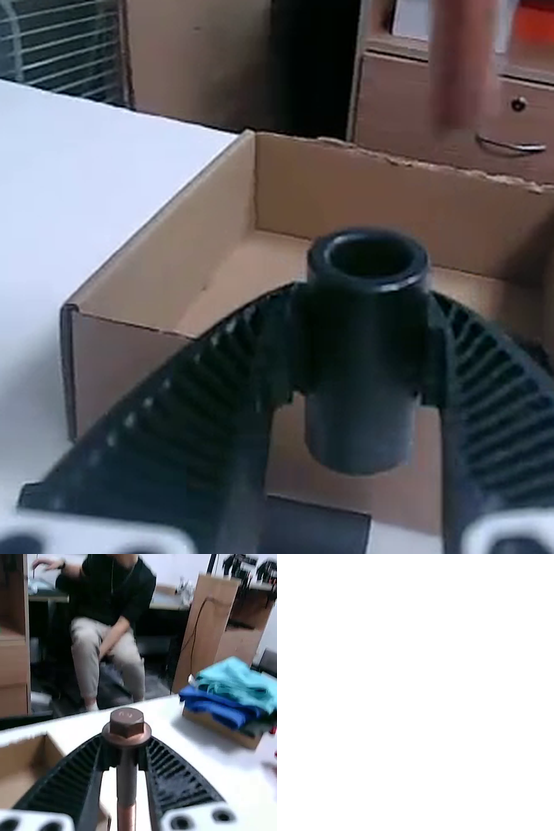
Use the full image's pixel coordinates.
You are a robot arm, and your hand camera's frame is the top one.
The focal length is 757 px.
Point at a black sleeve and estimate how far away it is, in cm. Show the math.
Location: (366, 373)
Opposite edges: (364, 476), (369, 229)
Apparent size = √((369 − 364)² + (476 − 229)²) = 247 px
Real size ≈ 4.3 cm
Depth = focal length × real size / apparent size = 757 × 4.3 / 247 = 13.2 cm
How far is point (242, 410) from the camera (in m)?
0.10
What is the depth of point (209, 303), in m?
0.29
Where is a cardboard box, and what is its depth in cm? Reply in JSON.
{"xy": [158, 313], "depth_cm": 25.9}
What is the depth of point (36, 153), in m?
0.39
